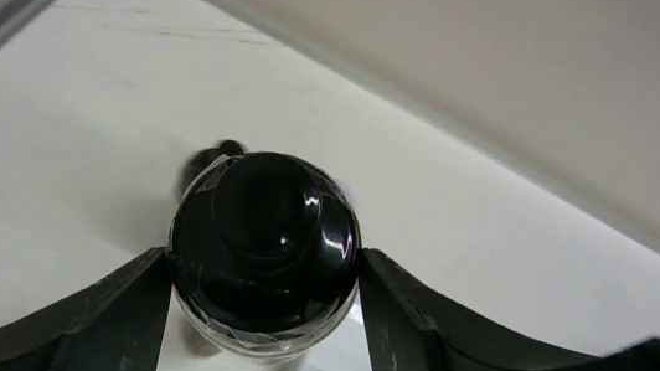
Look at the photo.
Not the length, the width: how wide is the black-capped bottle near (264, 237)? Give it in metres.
About 0.054 m, judging by the image.
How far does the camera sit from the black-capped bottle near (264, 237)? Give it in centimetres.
It's roughly 11.5 cm from the lens.
